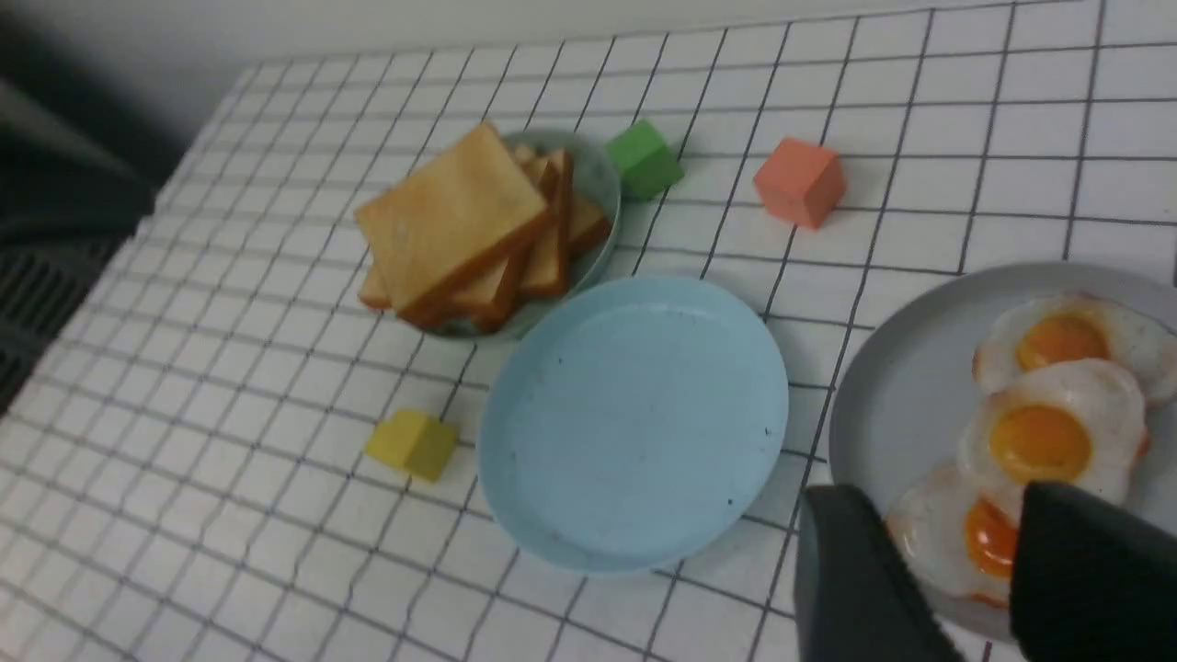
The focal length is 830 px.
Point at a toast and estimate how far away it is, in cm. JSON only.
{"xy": [435, 249], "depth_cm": 53.1}
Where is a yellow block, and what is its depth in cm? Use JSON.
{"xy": [415, 439], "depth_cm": 50.3}
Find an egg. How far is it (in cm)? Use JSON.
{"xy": [1064, 327], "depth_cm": 39.6}
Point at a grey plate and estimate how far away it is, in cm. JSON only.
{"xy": [908, 396], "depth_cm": 42.1}
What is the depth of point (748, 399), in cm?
45.9
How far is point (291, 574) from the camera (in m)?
0.536
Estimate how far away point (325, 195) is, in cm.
74.2
